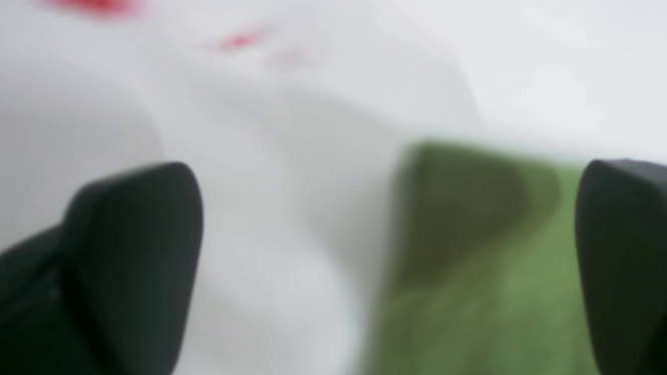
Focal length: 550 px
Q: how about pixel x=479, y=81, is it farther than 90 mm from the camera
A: yes
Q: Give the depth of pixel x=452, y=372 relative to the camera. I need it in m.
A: 0.150
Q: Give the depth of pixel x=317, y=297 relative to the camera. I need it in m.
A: 0.160
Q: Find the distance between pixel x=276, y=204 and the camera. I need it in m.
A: 0.168
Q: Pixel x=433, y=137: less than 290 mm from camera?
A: yes
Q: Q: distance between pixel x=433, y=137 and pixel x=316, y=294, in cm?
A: 5.9
